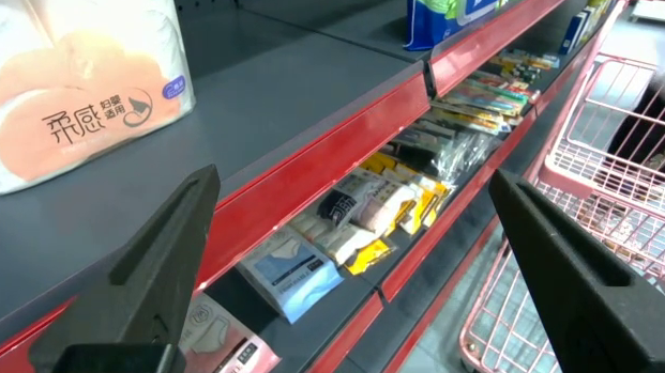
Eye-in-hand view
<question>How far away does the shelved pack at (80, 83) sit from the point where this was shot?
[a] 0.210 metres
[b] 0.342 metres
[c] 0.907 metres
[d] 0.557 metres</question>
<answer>[a]</answer>
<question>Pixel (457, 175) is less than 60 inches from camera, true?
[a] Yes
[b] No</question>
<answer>[a]</answer>
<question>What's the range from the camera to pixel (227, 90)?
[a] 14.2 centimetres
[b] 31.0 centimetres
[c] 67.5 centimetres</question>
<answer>[b]</answer>
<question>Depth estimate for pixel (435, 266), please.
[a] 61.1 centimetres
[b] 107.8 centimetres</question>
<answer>[b]</answer>
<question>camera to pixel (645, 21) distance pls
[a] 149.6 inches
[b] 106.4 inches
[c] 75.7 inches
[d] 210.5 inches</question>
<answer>[b]</answer>
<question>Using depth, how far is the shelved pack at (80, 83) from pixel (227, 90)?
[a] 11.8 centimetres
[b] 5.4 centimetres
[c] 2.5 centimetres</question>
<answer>[a]</answer>
